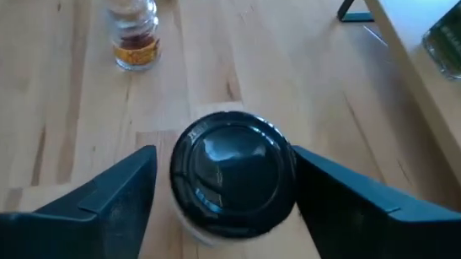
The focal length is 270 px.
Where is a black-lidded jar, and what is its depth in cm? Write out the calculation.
Location: (233, 159)
Endpoints: (222, 112), (244, 239)
Span in pixels = sqrt((244 - 222)**2 + (239 - 112)**2) = 129 px
Physical span ~ 4.1 cm
Distance from the camera = focal length * physical span / span in pixels = 270 * 4.1 / 129 = 8.6 cm
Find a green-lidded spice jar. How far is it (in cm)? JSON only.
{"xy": [442, 37], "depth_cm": 18.6}
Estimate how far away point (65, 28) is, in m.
0.26
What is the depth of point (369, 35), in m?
0.27
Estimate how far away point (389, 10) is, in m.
0.22
